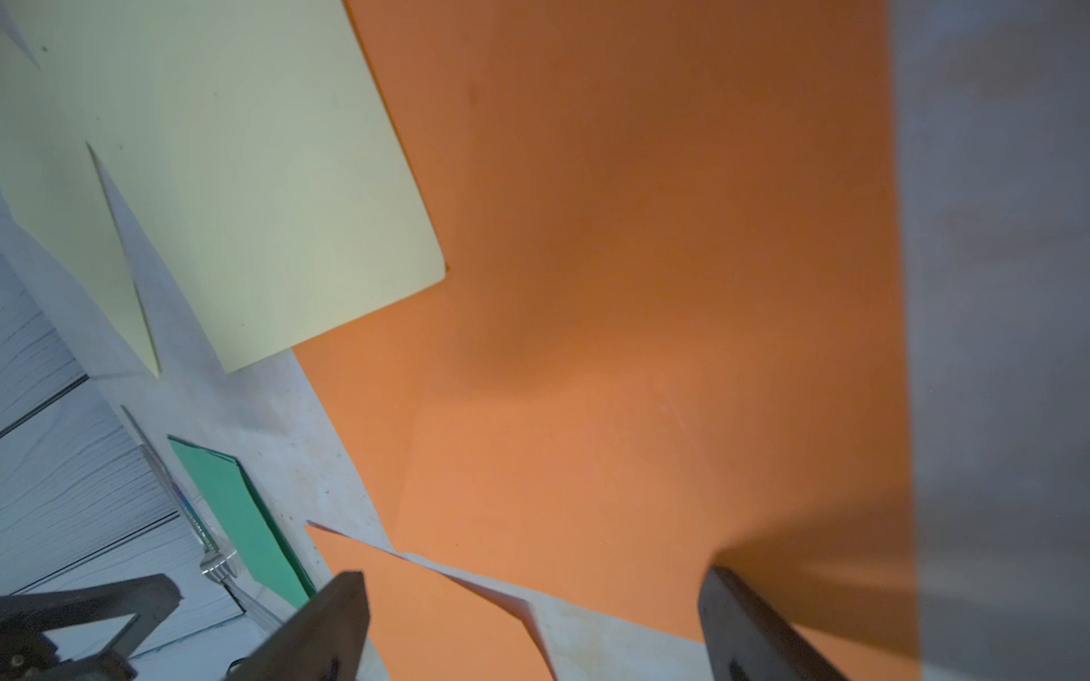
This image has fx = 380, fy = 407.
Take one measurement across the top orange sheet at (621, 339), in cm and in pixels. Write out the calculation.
Real span ≈ 16.1 cm
Edge pixels: (314, 339), (904, 339)
Span in pixels = 904 - 314 = 590 px
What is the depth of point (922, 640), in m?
0.073
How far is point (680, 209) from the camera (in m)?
0.064
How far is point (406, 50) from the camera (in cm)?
7.7
